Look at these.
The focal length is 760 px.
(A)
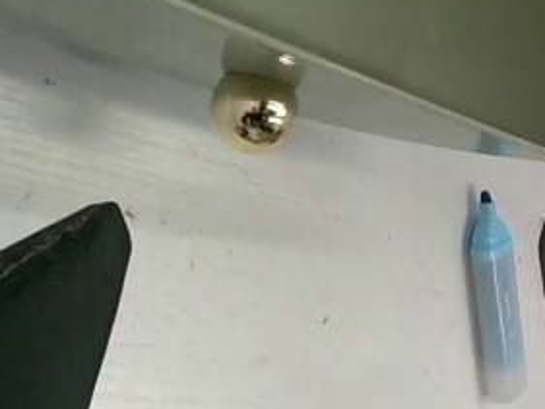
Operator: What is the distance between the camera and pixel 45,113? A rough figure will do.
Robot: Around 23 cm
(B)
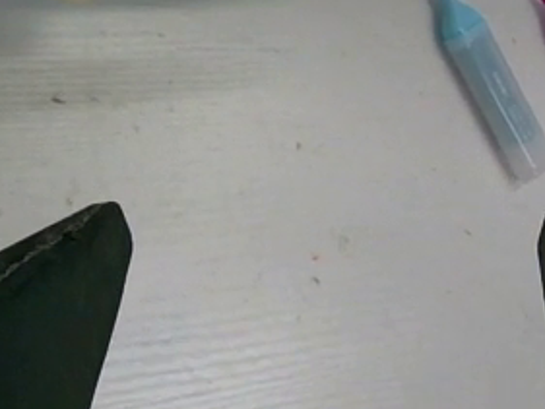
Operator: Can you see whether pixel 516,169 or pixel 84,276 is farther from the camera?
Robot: Pixel 516,169
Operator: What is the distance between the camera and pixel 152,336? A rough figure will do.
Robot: Around 29 cm
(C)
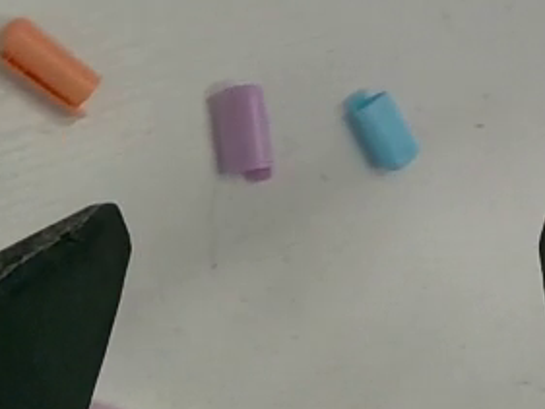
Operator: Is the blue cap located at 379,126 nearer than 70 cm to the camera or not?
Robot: Yes
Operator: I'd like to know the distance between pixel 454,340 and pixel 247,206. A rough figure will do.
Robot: Around 16 cm
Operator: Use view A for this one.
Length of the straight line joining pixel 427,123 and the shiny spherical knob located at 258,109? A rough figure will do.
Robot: Around 5 cm
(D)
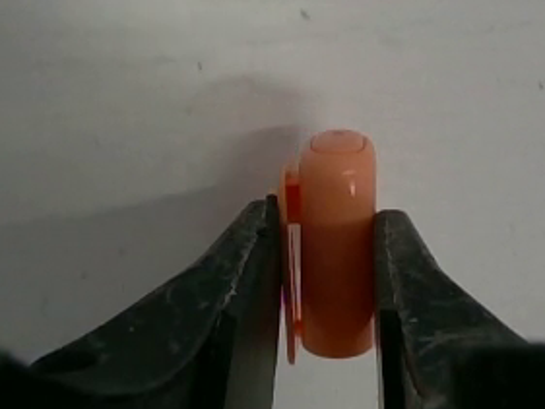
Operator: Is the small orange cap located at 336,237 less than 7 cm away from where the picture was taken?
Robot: No
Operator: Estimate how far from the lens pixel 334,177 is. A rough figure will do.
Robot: Around 14 cm
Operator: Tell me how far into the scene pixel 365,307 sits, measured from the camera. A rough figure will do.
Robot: Around 9 cm
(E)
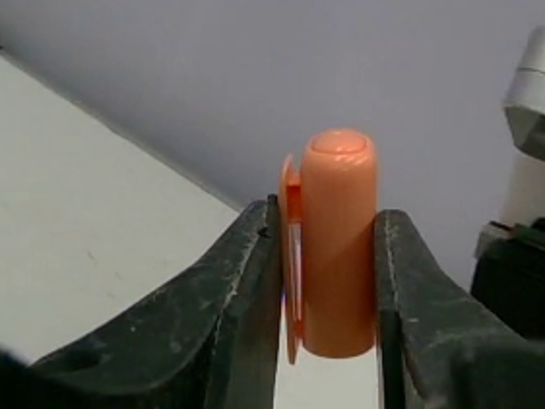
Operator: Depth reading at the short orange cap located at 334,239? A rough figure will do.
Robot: Around 14 cm
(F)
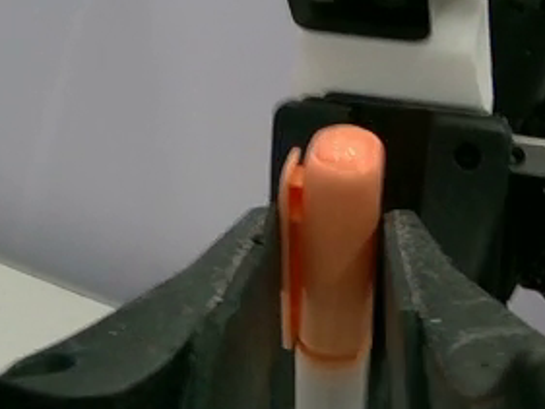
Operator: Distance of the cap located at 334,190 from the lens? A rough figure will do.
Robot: Around 14 cm
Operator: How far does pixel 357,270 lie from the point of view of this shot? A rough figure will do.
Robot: Around 14 cm
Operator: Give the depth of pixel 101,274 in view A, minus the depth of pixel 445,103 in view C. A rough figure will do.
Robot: -30 cm
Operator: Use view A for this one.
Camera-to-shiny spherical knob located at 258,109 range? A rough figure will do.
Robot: Around 19 cm
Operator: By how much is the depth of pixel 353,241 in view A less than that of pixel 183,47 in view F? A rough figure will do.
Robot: 43 cm
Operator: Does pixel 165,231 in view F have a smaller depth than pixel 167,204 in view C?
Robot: No
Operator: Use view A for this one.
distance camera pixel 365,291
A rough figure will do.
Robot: Around 31 cm
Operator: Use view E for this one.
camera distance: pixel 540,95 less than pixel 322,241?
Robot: No
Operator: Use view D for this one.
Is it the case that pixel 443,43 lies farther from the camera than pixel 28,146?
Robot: Yes
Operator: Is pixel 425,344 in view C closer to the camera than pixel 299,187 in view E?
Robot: No
